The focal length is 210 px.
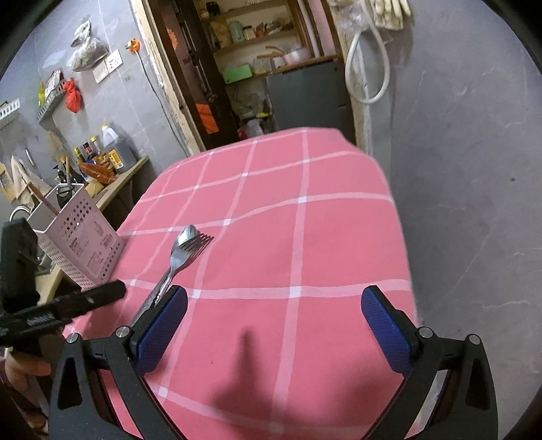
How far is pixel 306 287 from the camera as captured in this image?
16.0 cm

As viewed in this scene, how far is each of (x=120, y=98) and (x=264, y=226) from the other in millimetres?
922

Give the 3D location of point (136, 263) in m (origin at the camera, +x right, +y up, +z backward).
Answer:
(-0.200, -0.050, -0.258)

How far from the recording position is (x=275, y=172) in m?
0.308

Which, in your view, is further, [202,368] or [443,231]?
[443,231]

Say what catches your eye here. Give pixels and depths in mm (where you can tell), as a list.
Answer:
- spoon (181, 239): 241 mm
- grey cabinet (305, 98): 966 mm
- holder (80, 244)

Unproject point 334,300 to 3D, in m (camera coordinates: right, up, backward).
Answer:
(0.047, -0.053, -0.145)

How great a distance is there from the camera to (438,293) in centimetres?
56.3

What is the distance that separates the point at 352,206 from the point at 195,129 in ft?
2.682

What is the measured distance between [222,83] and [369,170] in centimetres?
167.7

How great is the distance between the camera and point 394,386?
8.6 cm

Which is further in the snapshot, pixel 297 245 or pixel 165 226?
pixel 165 226

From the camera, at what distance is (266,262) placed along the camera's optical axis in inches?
7.48

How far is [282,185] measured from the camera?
274 millimetres

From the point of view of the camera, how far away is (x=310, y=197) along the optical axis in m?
0.232

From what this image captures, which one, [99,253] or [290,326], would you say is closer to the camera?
[290,326]

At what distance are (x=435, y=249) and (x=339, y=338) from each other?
70.4 centimetres

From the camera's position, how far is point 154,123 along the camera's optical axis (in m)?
0.697
